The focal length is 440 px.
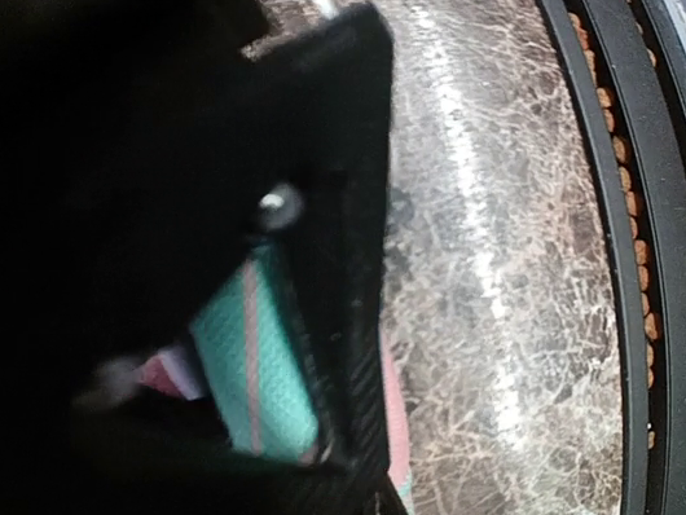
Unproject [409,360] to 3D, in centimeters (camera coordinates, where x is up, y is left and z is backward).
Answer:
(-2.8, -1.8, -11.9)

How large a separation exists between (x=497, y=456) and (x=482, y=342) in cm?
3.6

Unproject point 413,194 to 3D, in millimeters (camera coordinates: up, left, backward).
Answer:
(17, -19, -120)

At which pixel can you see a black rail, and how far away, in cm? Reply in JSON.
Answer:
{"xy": [630, 265], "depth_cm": 11.9}

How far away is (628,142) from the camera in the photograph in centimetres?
12.2

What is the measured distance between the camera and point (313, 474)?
66 mm

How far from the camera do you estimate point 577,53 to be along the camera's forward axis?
0.396 feet

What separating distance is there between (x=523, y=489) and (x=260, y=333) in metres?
0.105

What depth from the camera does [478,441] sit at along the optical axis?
118mm

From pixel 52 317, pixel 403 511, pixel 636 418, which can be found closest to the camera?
pixel 52 317

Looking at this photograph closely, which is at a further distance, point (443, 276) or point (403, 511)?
point (443, 276)

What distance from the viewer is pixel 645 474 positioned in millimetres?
117

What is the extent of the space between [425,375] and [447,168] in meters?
0.058

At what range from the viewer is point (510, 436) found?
0.118 m

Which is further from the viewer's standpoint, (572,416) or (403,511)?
(572,416)

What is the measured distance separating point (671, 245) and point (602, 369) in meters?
0.047

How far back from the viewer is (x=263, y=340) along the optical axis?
0.220 feet

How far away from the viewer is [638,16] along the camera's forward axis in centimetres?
12.3
